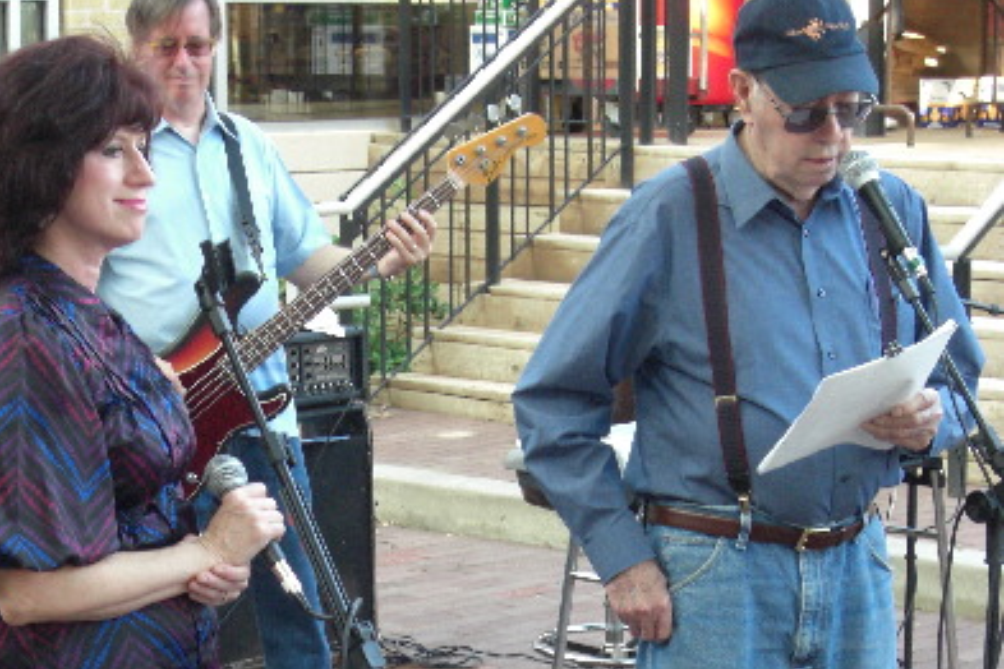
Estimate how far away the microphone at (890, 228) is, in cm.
415.2
